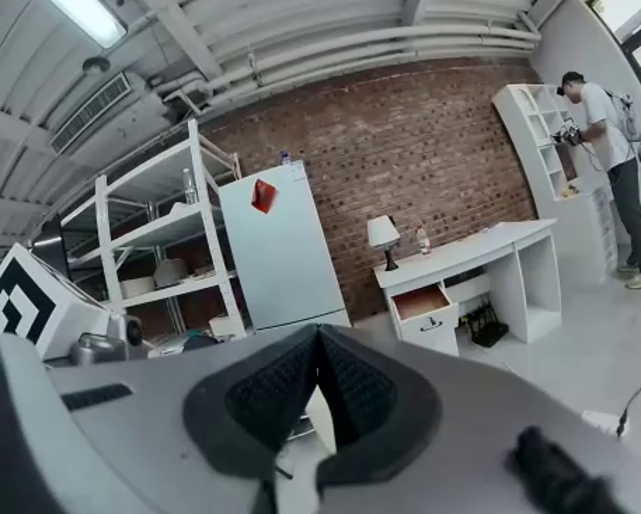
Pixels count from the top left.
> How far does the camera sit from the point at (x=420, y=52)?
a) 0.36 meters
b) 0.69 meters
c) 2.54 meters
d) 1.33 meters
d) 1.33 meters
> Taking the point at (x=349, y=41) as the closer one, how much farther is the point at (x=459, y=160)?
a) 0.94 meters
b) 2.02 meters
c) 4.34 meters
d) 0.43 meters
d) 0.43 meters
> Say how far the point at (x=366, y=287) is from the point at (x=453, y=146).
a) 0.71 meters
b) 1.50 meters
b) 1.50 meters
